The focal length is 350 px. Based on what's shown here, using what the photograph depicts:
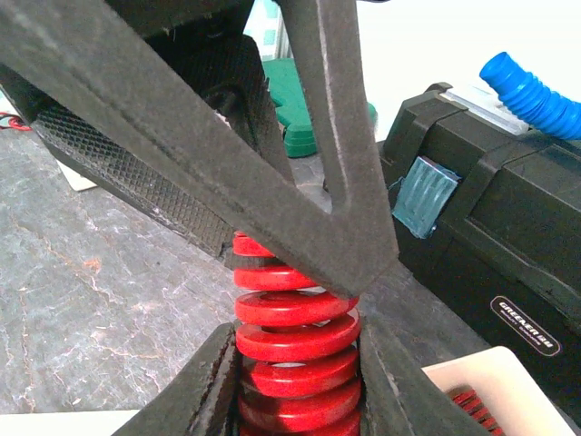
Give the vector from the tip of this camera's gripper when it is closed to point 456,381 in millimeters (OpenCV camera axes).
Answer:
(125, 90, 165)

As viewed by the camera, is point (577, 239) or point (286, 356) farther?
point (577, 239)

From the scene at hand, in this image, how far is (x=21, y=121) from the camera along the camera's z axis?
495mm

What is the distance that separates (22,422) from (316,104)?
293 millimetres

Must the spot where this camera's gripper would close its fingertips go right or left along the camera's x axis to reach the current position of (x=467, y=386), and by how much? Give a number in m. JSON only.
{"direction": "right", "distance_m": 0.139}

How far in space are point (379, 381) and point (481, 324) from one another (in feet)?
1.093

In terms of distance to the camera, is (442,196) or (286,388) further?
(442,196)

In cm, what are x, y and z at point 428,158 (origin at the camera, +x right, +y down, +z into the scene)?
(13.0, -5.4, 32.5)

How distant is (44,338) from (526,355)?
416 millimetres

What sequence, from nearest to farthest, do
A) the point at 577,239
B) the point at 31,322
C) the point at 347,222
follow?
1. the point at 347,222
2. the point at 577,239
3. the point at 31,322

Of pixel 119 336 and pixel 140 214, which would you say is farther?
pixel 140 214

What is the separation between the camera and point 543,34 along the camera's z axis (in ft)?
1.260

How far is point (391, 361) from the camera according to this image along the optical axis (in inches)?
2.56

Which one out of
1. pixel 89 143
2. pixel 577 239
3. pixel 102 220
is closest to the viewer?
pixel 89 143

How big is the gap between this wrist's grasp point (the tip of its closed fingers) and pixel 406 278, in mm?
327

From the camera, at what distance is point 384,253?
65mm

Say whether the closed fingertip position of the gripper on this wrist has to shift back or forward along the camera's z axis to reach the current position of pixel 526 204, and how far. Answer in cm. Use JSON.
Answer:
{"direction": "forward", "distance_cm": 17.3}

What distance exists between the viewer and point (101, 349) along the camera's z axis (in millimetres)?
289

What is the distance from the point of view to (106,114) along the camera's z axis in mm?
41

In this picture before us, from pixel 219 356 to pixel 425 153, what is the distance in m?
0.305

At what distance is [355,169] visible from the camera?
63mm

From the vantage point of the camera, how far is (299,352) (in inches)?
2.90

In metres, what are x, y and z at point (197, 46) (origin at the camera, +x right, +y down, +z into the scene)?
(-0.024, -0.046, 0.095)

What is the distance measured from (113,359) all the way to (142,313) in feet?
0.146

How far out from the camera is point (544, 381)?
307 millimetres

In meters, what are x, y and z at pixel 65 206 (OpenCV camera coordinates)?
(-0.253, -0.011, 0.397)

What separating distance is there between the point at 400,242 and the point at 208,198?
0.371 metres
